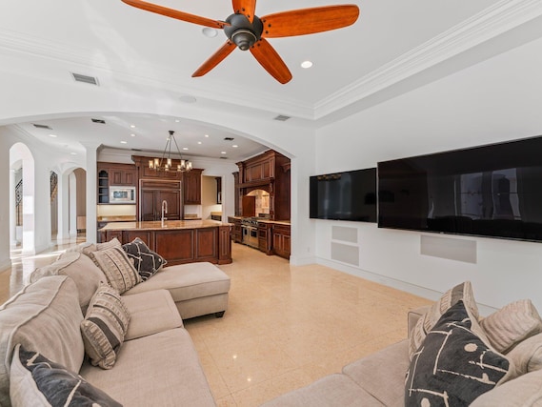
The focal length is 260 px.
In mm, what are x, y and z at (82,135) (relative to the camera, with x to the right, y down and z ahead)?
(-4754, -1702, 6296)

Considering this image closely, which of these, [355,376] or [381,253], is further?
[381,253]

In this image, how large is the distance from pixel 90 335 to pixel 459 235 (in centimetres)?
397

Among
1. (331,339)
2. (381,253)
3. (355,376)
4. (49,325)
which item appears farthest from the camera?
(381,253)

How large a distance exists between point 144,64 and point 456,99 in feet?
13.6

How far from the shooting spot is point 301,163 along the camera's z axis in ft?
18.4

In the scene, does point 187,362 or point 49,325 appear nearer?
point 49,325

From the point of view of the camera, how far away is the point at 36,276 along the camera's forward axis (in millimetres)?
1738

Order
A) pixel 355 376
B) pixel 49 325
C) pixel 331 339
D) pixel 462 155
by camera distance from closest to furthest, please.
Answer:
pixel 49 325
pixel 355 376
pixel 331 339
pixel 462 155

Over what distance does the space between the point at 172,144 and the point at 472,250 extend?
7218 mm

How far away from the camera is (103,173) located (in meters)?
8.18

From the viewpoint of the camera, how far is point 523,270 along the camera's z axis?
9.35 feet

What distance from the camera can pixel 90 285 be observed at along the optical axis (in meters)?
2.02

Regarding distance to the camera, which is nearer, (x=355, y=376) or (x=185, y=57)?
(x=355, y=376)

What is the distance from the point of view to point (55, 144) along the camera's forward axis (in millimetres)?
7131

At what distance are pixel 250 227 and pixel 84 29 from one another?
6032mm

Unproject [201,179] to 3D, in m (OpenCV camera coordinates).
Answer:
(-2.61, -0.89, 9.45)

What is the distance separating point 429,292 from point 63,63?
18.7 feet

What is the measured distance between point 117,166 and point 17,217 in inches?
170

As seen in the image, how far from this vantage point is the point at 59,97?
344cm

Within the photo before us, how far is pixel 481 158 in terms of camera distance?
292 cm

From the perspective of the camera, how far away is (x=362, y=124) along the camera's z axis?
184 inches

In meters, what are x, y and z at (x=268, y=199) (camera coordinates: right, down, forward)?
(-0.11, -0.12, 8.30)
